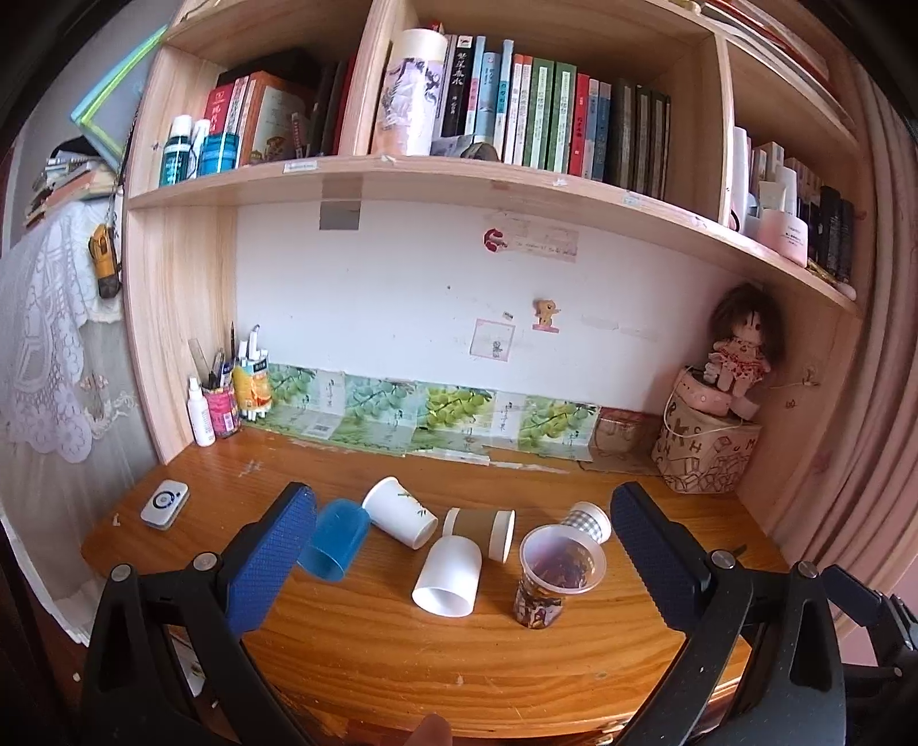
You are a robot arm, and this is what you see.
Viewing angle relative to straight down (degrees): 68 degrees
